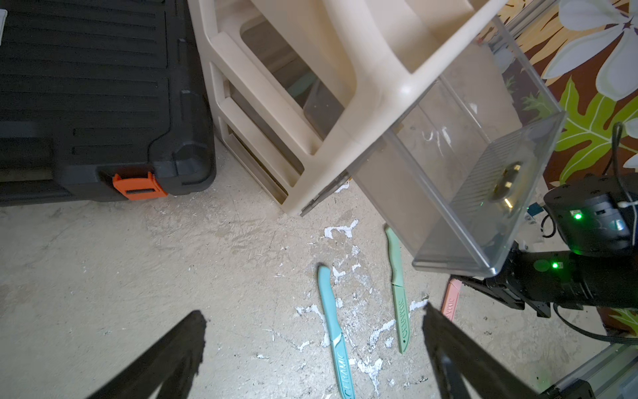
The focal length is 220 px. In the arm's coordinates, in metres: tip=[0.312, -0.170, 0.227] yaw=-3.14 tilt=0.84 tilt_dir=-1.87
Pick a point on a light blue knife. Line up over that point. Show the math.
Light blue knife: pixel (340, 353)
Where the gripper would land: (266, 291)
Gap right in the image ≈ 0.100 m
Gap up in the image ≈ -0.073 m
Image right, in the arm's axes = (cos(yaw), sin(yaw)) = (cos(-3.14), sin(-3.14)) = (-1.000, -0.002)
Image up, in the arm's axes = (-sin(yaw), cos(yaw)) = (0.002, -1.000)
Move = gap right * image right + gap up * image up = 0.100 * (-1.000, -0.002) + (-0.073) * (0.002, -1.000) = (-0.100, 0.073) m
Goal = tip + move = (0.312, -0.170) + (-0.100, 0.073) = (0.212, -0.097) m
Length of the move = sqrt((-0.100)^2 + 0.073^2) = 0.124 m
Already lined up (within 0.02 m)? 0.124 >= 0.02, so no
